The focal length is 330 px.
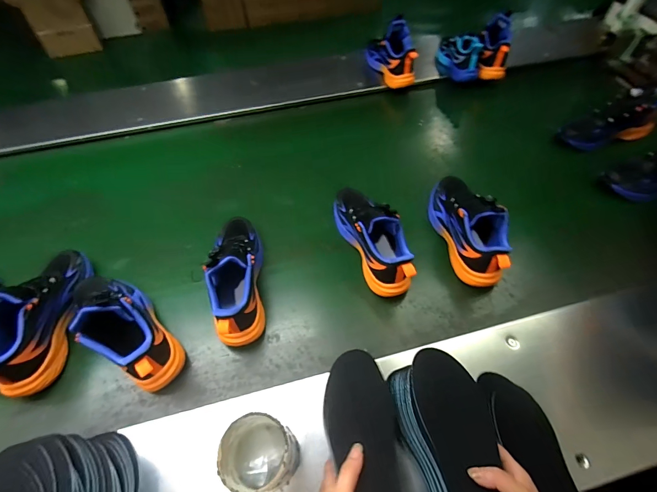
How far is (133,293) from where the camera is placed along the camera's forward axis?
62.0 centimetres

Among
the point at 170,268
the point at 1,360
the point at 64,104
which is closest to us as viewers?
the point at 1,360

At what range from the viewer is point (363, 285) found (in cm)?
68.5

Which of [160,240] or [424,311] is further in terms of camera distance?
[160,240]

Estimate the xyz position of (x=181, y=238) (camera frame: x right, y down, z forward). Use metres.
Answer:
(-0.335, -0.017, 0.762)

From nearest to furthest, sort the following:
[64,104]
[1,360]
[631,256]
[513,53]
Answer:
[1,360] → [631,256] → [64,104] → [513,53]

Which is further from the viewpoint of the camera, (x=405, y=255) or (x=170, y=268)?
(x=170, y=268)

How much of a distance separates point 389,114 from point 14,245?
1.053 meters

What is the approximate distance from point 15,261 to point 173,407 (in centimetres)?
51.4

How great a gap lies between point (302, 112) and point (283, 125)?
0.257 ft

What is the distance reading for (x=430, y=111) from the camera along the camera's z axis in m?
1.040

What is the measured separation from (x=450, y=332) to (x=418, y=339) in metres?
0.064

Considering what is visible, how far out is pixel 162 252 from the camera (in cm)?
73.7

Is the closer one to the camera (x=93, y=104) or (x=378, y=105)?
(x=378, y=105)

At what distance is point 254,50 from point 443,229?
95.66 inches

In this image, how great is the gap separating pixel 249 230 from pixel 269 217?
3.84 inches

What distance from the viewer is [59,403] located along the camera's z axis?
1.829 ft

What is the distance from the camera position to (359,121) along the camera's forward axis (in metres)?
1.131

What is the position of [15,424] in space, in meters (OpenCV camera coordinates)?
(-0.502, 0.287, 0.536)

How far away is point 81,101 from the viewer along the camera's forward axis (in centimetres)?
149.5

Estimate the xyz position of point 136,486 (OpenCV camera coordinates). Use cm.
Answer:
(-26.3, 33.0, 45.8)

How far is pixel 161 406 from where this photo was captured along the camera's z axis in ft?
1.774

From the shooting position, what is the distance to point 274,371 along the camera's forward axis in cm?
56.9
